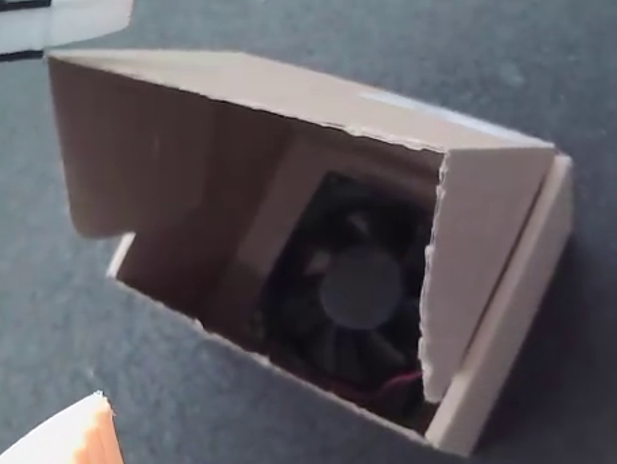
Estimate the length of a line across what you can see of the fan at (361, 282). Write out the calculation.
True size ≈ 9.5 cm
Opposite edges: (320, 376), (399, 199)
Apparent size = √((399 - 320)² + (376 - 199)²) = 194 px
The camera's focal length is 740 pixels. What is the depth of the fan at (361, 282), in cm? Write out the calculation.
Depth = focal length · true size / apparent size = 740 · 9.5 / 194 = 36.2 cm
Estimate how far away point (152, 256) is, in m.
0.345
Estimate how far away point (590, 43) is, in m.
0.390
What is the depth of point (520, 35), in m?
0.403
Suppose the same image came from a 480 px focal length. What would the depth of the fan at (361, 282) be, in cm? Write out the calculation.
Depth = focal length · true size / apparent size = 480 · 9.5 / 194 = 23.5 cm
